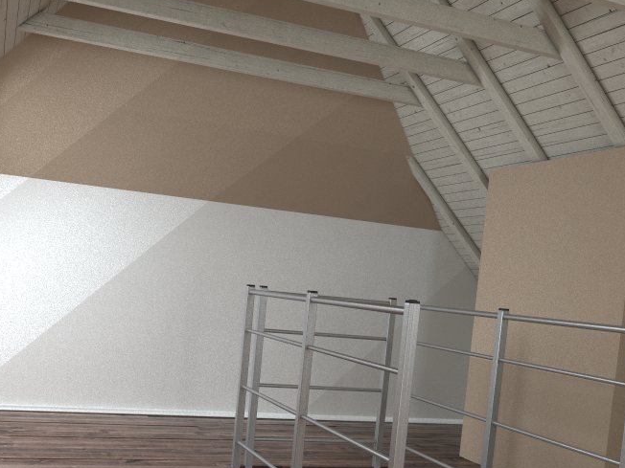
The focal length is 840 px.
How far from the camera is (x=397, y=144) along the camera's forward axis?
5.19 meters

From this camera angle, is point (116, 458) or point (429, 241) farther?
point (429, 241)

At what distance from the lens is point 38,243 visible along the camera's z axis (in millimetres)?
4767

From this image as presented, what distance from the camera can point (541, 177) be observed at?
4109 millimetres

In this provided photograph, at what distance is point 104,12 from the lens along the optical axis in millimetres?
4367

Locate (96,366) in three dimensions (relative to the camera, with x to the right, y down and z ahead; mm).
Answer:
(-1250, 763, 4845)

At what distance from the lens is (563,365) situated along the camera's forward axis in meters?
3.74

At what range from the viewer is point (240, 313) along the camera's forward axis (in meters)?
5.16

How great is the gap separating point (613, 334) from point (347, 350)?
2219mm

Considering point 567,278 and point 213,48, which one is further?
point 213,48

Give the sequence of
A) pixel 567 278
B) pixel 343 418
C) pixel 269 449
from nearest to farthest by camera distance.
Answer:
pixel 567 278, pixel 269 449, pixel 343 418

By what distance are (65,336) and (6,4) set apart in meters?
1.97

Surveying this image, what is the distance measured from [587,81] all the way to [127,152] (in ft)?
8.21

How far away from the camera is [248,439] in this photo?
374 cm

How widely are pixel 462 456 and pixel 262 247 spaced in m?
1.77

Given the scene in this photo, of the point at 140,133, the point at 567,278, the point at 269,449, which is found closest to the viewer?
the point at 567,278

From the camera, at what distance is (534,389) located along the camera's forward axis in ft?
12.8

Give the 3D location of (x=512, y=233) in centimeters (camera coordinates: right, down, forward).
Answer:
(101, 0, 427)

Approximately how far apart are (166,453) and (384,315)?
6.78 ft

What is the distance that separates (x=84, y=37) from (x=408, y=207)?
2.29 metres

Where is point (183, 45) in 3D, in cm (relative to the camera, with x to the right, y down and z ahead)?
(-62, -89, 425)

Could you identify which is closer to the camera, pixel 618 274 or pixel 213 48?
pixel 618 274

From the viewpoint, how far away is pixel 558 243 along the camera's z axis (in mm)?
3904
